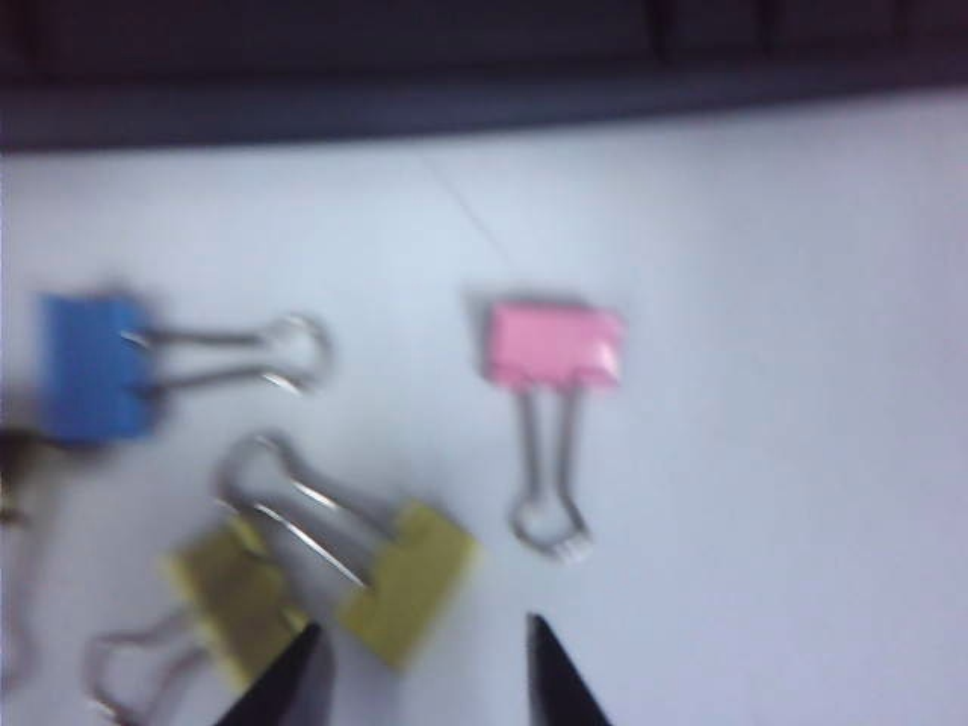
Prompt: If the blue clip seen at (94,368) and the pink clip seen at (555,345) were packed into a tray keeping their left-to-right order from the photo, which end would the pink clip seen at (555,345) go in, right or left?
Response: Right.

Prompt: In the camera's image, would moving the pink clip seen at (555,345) straight to the right head it toward the blue clip seen at (94,368)?
Response: No.

